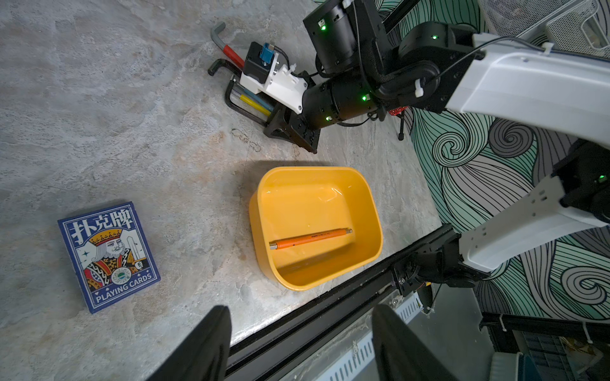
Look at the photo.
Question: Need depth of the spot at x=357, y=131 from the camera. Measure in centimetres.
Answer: 56.9

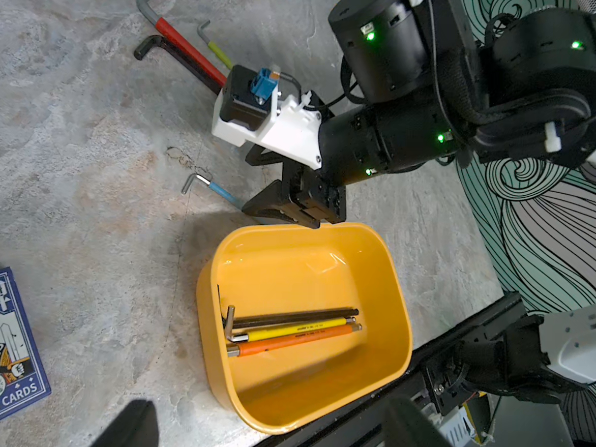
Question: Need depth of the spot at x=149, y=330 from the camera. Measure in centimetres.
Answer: 29.3

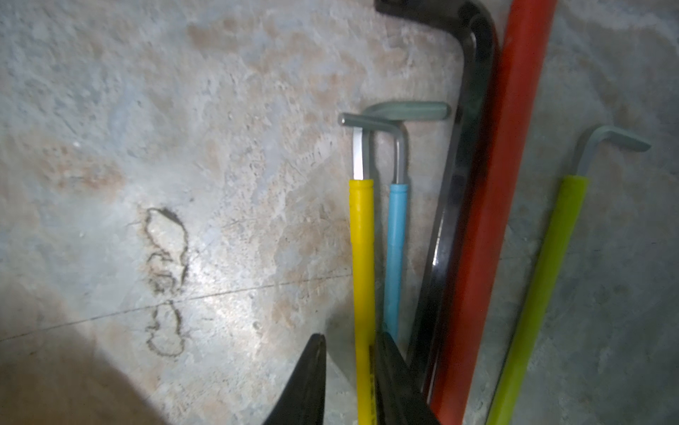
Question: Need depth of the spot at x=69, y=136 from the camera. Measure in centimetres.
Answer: 8.0

